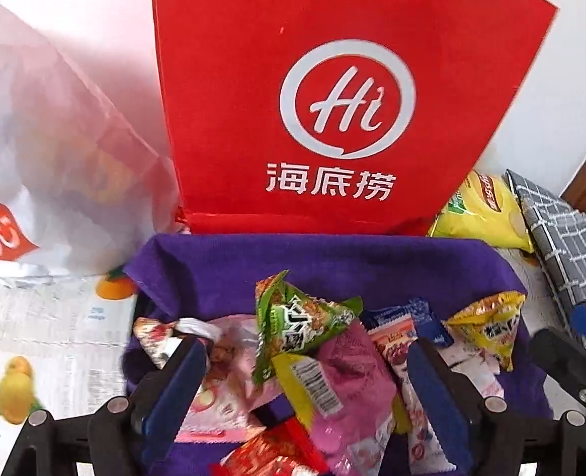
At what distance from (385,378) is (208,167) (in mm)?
184

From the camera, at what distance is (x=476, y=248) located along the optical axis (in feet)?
0.906

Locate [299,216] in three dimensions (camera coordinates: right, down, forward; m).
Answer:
(0.005, -0.018, 0.250)

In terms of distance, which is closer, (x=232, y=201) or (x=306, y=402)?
(x=306, y=402)

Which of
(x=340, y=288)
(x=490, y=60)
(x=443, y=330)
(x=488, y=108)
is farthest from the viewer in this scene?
(x=340, y=288)

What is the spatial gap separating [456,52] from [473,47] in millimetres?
12

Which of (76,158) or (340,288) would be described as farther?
(340,288)

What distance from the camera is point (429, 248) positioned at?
27.2 centimetres

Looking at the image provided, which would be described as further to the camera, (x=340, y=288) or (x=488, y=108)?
(x=340, y=288)

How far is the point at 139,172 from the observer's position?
231 millimetres

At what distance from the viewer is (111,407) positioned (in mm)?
65

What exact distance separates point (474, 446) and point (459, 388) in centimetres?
2.2

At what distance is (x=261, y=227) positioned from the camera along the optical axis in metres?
0.256

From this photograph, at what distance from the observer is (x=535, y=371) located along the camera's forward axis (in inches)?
7.48

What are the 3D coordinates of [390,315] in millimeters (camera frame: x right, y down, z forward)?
(80, 63, 239)

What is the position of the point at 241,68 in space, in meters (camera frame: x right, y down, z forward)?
(-0.029, -0.094, 0.151)

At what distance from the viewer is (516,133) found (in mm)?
343

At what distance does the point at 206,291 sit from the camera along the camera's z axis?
0.822 feet

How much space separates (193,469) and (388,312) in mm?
194

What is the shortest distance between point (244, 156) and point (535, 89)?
39.7 cm

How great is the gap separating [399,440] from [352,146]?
0.212 m

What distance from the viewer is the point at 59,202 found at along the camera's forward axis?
6.39 inches

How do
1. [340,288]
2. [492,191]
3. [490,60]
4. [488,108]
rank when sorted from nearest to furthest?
[490,60] < [488,108] < [340,288] < [492,191]
